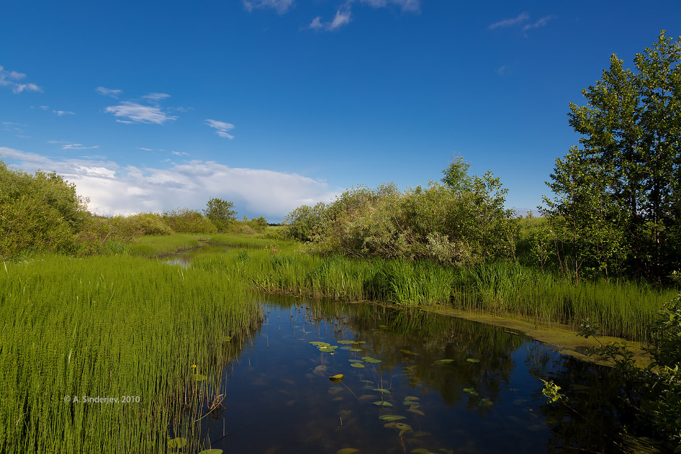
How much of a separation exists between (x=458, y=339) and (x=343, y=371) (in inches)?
136

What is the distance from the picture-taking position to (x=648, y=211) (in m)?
10.1

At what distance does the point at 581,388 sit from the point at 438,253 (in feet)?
24.2

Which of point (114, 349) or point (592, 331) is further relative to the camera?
point (592, 331)

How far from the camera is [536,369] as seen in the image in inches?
253

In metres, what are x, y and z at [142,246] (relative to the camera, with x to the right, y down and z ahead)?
(-16.30, 1.57, 26.14)

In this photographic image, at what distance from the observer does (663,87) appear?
10133 millimetres

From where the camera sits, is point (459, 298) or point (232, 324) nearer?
point (232, 324)

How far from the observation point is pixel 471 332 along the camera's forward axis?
28.1 ft

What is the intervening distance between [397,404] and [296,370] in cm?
223

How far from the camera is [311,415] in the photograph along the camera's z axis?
188 inches

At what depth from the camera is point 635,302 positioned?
307 inches

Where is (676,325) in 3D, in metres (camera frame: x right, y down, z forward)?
(3.95, 1.16, 3.74)

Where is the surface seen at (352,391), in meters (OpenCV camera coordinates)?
(0.20, 2.81, 5.42)

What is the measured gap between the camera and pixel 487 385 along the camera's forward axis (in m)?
5.73

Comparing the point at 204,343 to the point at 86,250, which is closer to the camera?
the point at 204,343

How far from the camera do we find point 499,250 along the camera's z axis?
12258 millimetres

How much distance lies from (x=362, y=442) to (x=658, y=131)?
1265 centimetres

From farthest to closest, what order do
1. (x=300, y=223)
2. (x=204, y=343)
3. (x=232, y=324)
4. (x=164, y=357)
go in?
(x=300, y=223)
(x=232, y=324)
(x=204, y=343)
(x=164, y=357)

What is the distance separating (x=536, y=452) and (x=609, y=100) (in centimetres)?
1175

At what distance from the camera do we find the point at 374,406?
16.2ft

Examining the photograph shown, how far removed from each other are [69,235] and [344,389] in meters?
16.5

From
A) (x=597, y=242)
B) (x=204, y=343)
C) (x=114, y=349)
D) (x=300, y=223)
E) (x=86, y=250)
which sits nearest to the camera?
(x=114, y=349)
